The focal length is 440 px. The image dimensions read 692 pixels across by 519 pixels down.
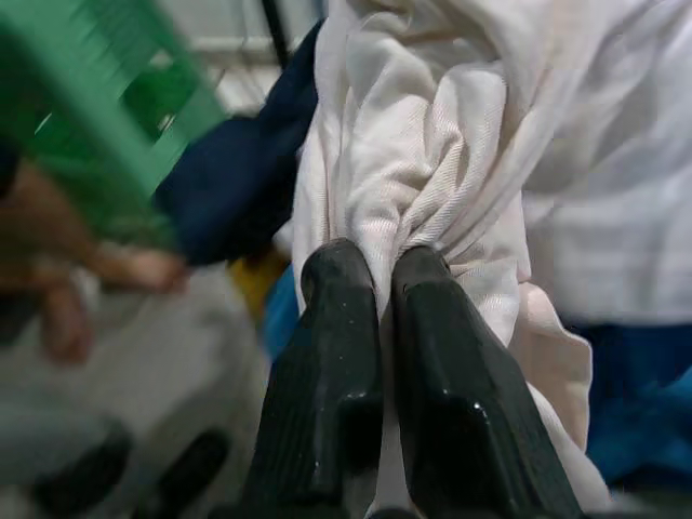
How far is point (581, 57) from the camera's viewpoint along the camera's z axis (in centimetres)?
10.4

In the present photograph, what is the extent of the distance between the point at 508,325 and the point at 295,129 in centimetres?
20.8

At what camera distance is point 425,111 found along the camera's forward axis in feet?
0.349

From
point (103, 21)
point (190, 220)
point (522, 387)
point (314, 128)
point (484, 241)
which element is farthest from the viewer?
point (103, 21)

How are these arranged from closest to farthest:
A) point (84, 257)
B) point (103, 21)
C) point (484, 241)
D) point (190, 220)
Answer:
point (484, 241) → point (190, 220) → point (103, 21) → point (84, 257)

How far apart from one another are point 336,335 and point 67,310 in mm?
1071

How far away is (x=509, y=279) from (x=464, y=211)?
0.019 meters

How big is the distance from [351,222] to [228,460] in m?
0.831

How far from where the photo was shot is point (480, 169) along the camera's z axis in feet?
0.311

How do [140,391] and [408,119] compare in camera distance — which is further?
[140,391]

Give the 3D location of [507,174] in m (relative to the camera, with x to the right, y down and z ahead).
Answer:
(0.035, -0.018, 0.097)

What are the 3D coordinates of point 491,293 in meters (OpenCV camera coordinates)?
(0.032, 0.008, 0.098)

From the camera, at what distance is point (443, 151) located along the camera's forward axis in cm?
9.9

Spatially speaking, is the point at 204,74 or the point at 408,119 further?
the point at 204,74

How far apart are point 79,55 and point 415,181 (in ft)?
2.560

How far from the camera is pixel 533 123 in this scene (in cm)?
9.8

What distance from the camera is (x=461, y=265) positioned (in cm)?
10.0

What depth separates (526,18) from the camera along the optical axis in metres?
0.098

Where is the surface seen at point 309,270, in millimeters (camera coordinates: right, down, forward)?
(-7, 3, 80)

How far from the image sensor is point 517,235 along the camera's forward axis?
105 mm

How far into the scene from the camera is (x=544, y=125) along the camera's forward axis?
3.90 inches

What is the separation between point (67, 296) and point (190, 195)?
0.884 meters

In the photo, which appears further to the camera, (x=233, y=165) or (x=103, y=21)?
(x=103, y=21)
